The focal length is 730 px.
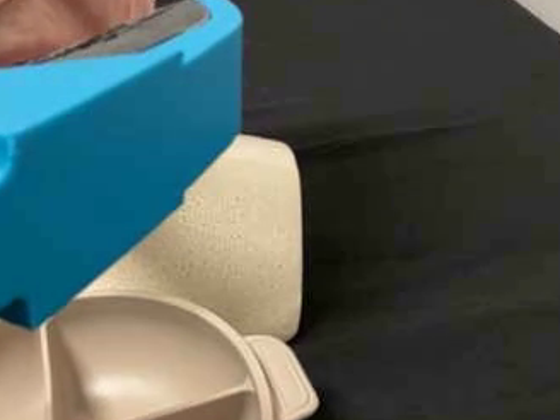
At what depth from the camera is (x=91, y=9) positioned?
25.6cm

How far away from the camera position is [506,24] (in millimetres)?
683

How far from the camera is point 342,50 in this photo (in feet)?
2.239

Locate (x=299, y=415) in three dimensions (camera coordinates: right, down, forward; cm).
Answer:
(0.8, 7.8, 29.1)

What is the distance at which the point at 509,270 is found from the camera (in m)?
0.404

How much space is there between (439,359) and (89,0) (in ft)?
0.755

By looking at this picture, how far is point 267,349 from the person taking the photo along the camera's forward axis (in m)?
0.323

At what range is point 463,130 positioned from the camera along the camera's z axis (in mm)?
532

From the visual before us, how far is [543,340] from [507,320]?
2.0 cm

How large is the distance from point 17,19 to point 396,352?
233 millimetres

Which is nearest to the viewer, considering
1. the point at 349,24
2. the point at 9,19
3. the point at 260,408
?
the point at 9,19

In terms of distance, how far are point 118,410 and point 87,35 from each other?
177mm

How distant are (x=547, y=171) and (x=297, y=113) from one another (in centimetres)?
20.3

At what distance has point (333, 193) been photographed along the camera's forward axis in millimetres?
485

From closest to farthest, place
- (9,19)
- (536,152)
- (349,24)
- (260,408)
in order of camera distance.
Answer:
(9,19), (260,408), (536,152), (349,24)

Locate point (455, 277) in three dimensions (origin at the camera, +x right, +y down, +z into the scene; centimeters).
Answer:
(9.6, 3.6, 40.6)

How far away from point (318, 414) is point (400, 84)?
0.338 metres

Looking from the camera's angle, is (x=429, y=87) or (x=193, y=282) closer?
(x=193, y=282)

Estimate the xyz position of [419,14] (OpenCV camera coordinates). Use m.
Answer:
(0.143, -0.201, 0.732)

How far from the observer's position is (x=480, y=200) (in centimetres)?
45.9

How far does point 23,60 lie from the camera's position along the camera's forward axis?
0.251m

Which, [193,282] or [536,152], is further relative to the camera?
[536,152]
